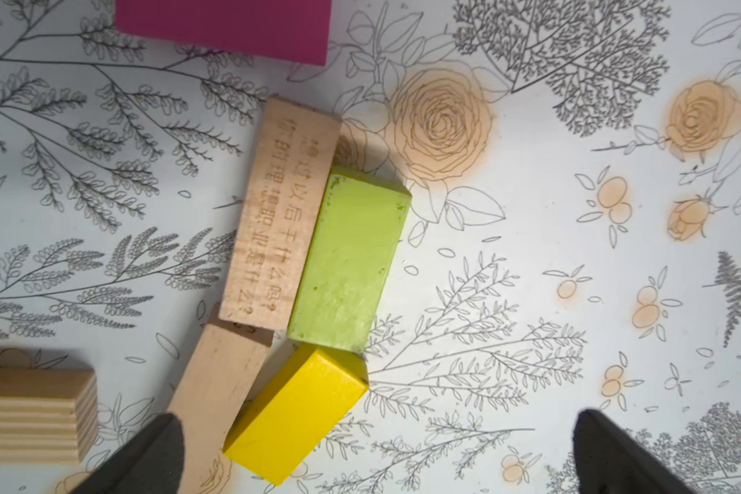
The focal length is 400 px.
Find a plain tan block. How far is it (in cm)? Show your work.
Position in the image: (219, 390)
Endpoints: (175, 392), (234, 419)
Size in pixels = sqrt((234 - 175)^2 + (419 - 392)^2) = 65 px
Physical size ≈ 2.4 cm
Depth = focal length * physical size / size in pixels = 400 * 2.4 / 65 = 14.8 cm
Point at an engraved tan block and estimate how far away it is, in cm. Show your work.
Position in the image: (273, 217)
Endpoints: (250, 326), (305, 107)
Size in pixels = sqrt((305 - 250)^2 + (326 - 107)^2) = 226 px
Physical size ≈ 7.5 cm
Depth = focal length * physical size / size in pixels = 400 * 7.5 / 226 = 13.3 cm
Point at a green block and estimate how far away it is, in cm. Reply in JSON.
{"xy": [350, 256], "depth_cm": 14.1}
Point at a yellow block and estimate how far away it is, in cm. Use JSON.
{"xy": [297, 414], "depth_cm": 15.8}
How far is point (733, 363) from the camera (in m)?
0.20
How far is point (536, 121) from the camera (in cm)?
15.1
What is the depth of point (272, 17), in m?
0.12
